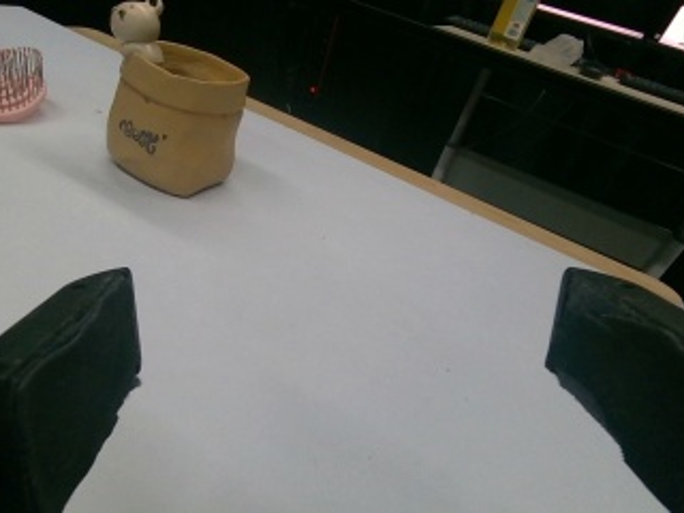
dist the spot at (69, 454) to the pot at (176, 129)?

23.7 cm.

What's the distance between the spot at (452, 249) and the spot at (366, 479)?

21.4 cm.

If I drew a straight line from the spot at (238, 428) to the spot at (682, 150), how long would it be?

175.1 cm.

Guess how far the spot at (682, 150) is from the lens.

149.9 cm.

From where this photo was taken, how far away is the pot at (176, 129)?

26.9 cm.

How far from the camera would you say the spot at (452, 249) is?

35.4 cm.

